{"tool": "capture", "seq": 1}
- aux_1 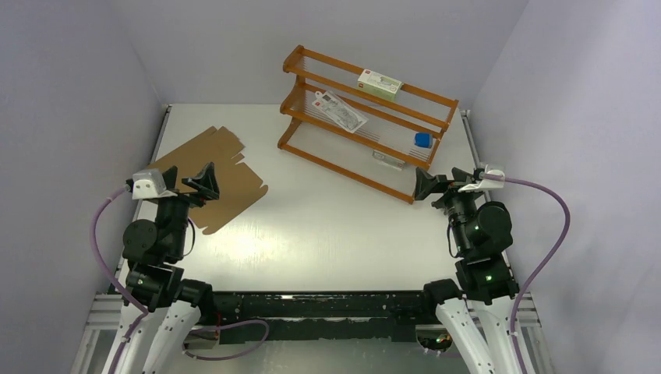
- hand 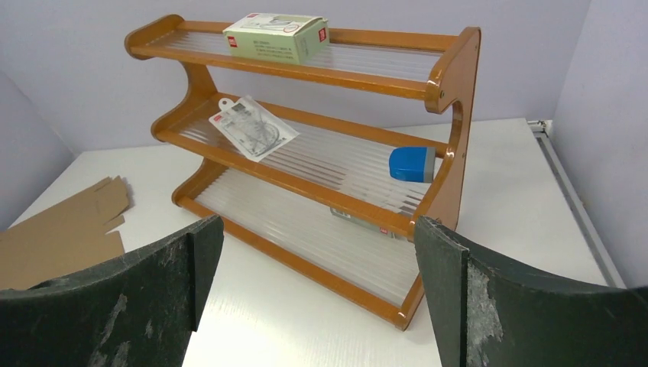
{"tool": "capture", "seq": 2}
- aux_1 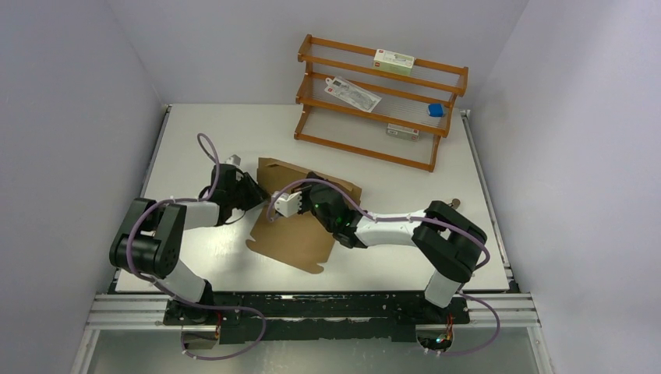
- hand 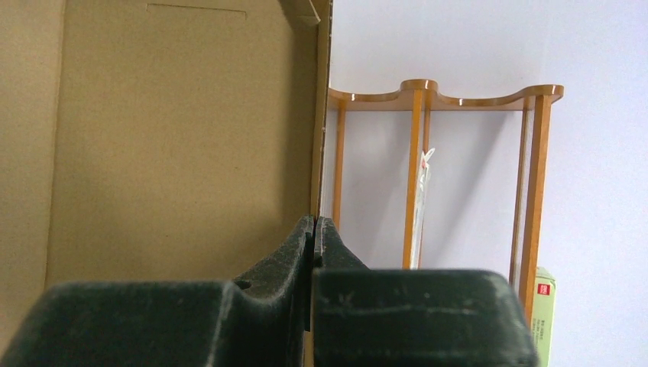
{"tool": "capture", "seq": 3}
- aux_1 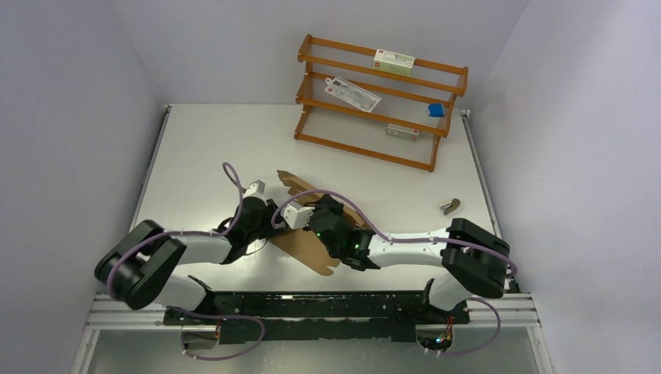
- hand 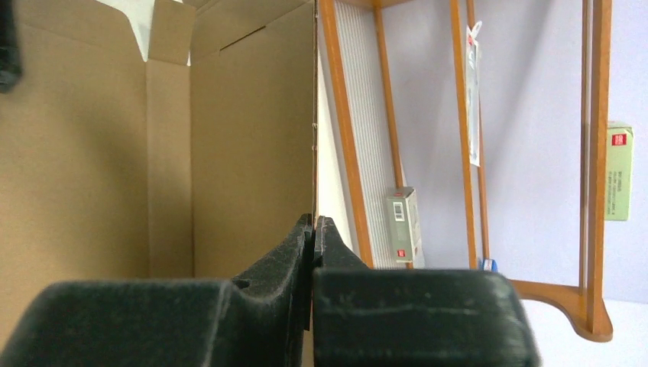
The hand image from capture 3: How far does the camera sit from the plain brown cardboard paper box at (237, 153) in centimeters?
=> 20.2
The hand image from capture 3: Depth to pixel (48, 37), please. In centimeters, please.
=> 17.5
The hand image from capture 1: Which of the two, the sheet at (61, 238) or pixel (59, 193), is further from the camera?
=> pixel (59, 193)
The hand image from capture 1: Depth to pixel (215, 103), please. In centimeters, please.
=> 61.5
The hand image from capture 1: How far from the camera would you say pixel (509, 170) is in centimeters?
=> 57.0
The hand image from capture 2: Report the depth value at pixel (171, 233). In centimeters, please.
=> 16.4
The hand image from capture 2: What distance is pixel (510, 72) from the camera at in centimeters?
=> 45.7
